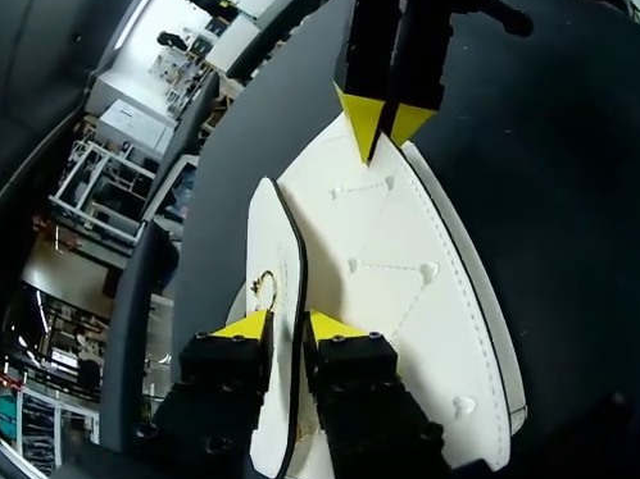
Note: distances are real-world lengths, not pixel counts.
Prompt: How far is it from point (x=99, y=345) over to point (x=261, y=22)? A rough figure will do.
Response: Just about 19 ft.

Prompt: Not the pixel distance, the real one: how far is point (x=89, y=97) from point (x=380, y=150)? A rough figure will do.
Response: Somewhere around 21 ft.

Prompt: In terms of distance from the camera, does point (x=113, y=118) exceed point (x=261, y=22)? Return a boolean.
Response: True

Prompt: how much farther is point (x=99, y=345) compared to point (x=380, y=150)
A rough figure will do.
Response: Depth difference is 12 ft.

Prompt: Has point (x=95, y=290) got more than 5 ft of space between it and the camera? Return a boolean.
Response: True

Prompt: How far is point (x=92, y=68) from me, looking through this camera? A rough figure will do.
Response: About 10 ft.

